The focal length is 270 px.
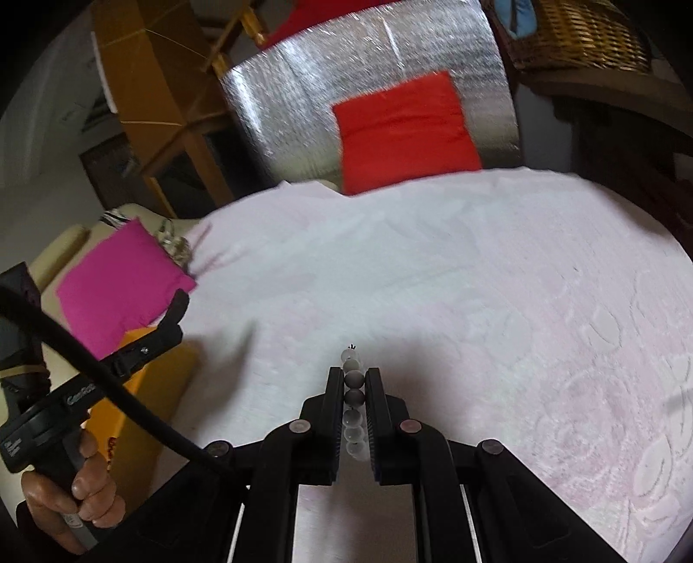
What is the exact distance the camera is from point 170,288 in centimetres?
54.7

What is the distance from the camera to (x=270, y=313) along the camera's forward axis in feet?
1.138

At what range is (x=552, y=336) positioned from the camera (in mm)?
181

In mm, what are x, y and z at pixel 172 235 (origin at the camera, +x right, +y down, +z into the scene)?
(-634, -250, 772)

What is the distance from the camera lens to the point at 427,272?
29.4 cm

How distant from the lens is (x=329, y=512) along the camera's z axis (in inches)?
5.71

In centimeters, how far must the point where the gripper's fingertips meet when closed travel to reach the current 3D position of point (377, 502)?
9.7

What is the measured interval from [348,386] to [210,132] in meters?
1.089

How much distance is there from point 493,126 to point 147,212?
1383 millimetres

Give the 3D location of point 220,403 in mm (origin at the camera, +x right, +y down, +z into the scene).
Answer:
(-147, 110, 260)

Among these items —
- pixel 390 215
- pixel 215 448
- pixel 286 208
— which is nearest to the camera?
pixel 215 448

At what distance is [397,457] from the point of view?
0.065 m

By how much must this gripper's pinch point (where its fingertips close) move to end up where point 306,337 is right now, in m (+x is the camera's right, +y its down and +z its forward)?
(-0.048, -0.002, 0.156)

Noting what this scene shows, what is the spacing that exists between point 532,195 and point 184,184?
115.0cm

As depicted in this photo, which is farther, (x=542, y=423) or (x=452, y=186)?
(x=452, y=186)

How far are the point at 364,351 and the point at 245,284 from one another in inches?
11.75

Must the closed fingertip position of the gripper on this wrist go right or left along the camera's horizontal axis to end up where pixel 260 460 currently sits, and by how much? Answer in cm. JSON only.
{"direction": "left", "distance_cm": 2.4}

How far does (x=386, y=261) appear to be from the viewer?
0.338 m

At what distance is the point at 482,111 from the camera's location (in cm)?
60.8

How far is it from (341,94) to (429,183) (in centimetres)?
54.4

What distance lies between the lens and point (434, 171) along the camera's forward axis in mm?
609

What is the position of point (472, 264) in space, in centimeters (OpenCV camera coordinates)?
(13.8, -4.6, 27.7)

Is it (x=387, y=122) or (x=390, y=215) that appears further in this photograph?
(x=387, y=122)

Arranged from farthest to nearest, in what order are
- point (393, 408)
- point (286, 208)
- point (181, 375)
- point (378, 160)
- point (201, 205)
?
point (201, 205) → point (378, 160) → point (286, 208) → point (181, 375) → point (393, 408)

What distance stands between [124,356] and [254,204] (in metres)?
0.625

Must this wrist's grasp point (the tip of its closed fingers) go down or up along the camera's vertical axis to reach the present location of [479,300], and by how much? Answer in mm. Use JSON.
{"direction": "up", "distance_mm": 42}
